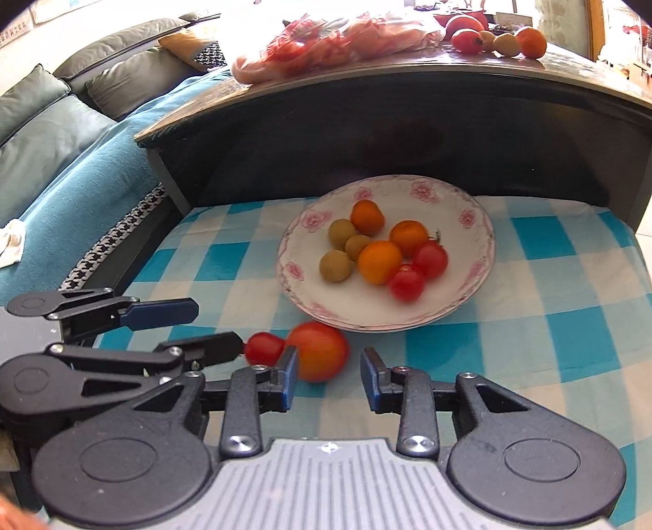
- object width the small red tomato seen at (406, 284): 24 mm
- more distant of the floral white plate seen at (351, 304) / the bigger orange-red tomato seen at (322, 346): the floral white plate
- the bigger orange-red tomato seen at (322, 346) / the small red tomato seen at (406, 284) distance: 75 mm
